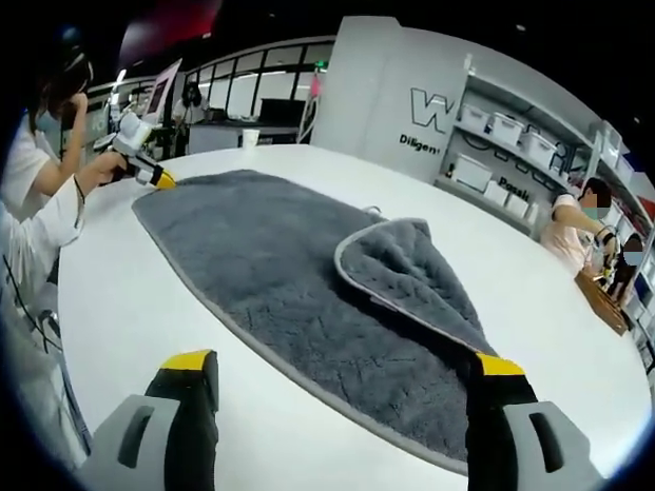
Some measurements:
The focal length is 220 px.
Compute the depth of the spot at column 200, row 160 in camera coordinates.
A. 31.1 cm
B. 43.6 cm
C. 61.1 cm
C
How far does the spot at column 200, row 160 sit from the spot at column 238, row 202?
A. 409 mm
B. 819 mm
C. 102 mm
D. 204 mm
A
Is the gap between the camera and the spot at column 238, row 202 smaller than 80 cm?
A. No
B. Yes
B
